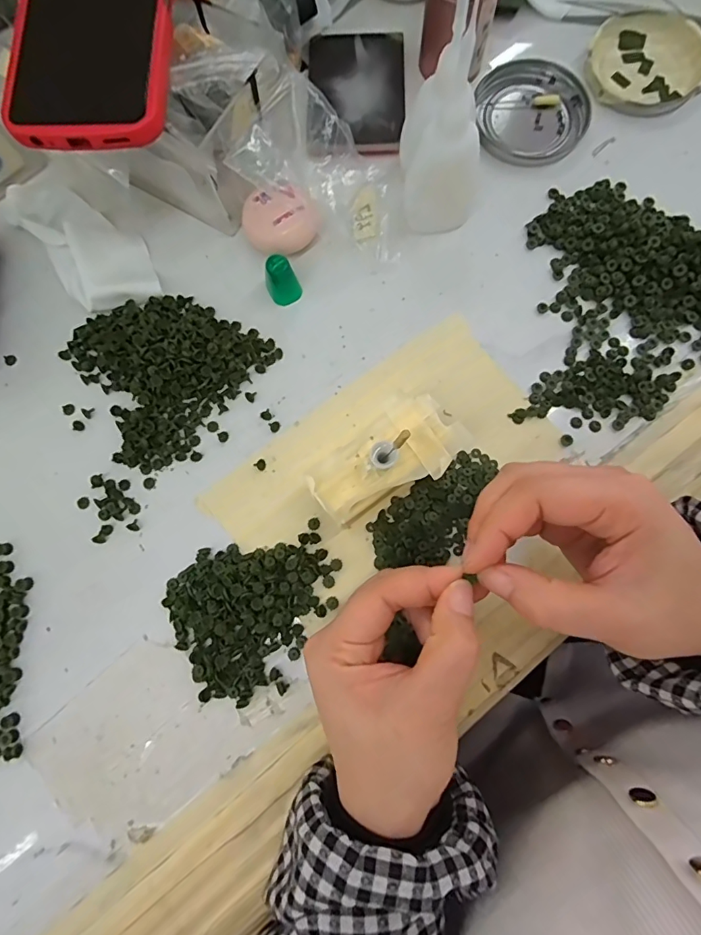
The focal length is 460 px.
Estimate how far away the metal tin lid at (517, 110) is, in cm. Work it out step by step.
Edge pixels: (476, 112), (591, 112)
Real span ≈ 8.1 cm
Span in the image = 591 - 476 = 115 px
Depth = focal length * real span / span in the image = 460 * 8.1 / 115 = 32.4 cm
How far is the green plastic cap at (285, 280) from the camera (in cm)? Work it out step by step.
Edge pixels: (269, 256), (292, 304)
Real span ≈ 3.4 cm
Span in the image = sqrt((292 - 269)^2 + (304 - 256)^2) = 53 px
Depth = focal length * real span / span in the image = 460 * 3.4 / 53 = 29.5 cm
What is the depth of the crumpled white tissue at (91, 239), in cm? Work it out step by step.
Edge pixels: (34, 182), (132, 300)
Real span ≈ 10.1 cm
Span in the image = sqrt((132 - 34)^2 + (300 - 182)^2) = 153 px
Depth = focal length * real span / span in the image = 460 * 10.1 / 153 = 30.4 cm
